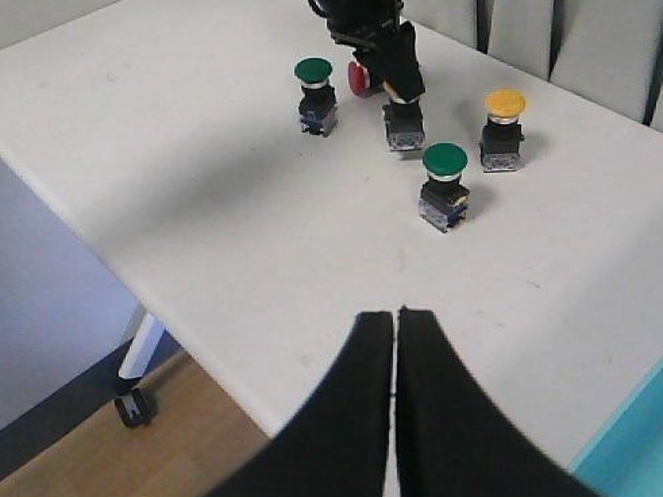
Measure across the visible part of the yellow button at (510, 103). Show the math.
Actual span ≈ 3.6 cm
Edges: (485, 103), (524, 103)
Span in the image = 524 - 485 = 39 px
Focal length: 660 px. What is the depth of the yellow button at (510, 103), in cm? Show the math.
Depth = focal length × actual span / span in the image = 660 × 3.6 / 39 = 60.9 cm
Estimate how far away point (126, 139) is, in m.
0.714
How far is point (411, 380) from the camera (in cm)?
8.9
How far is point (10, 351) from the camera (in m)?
1.040
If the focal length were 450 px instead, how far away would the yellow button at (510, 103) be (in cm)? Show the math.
Depth = focal length × actual span / span in the image = 450 × 3.6 / 39 = 41.5 cm
